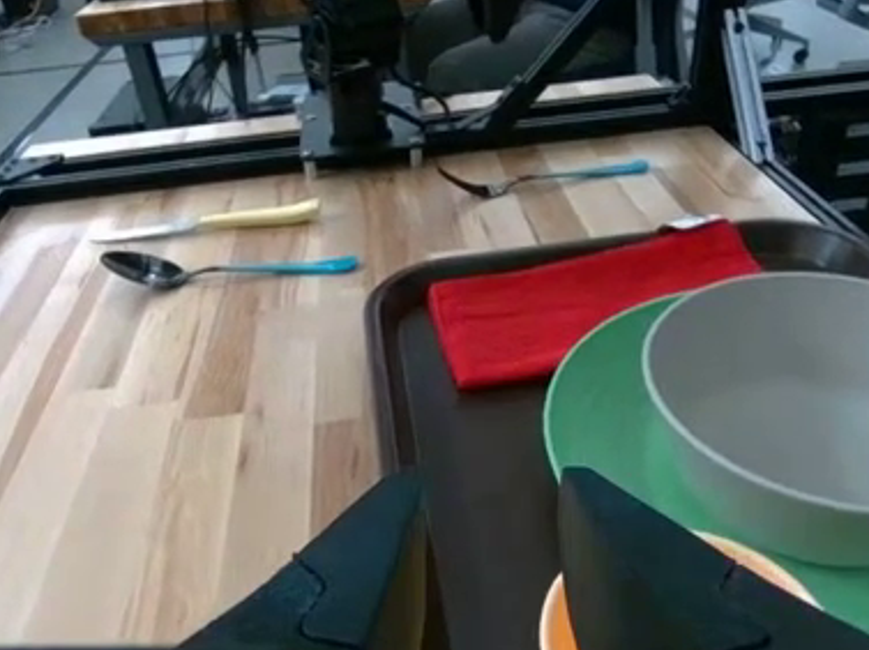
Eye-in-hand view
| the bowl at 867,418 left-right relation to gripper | right |
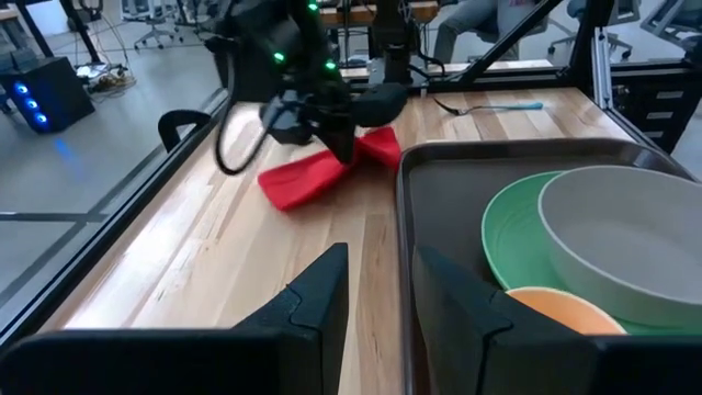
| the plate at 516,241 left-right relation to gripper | right |
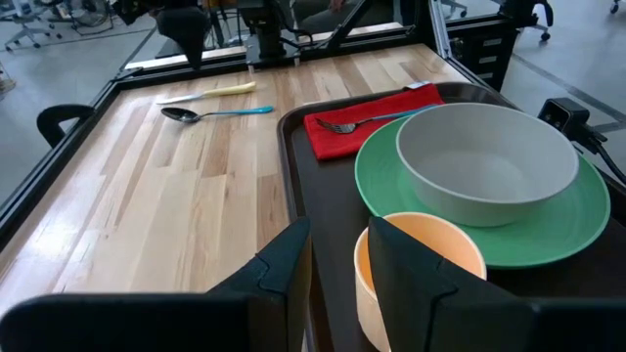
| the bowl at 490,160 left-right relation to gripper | right |
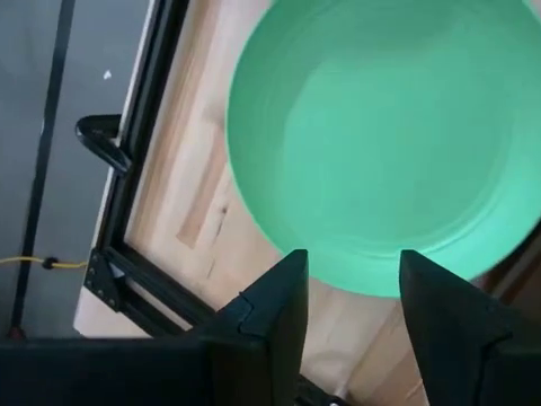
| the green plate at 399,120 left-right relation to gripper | right |
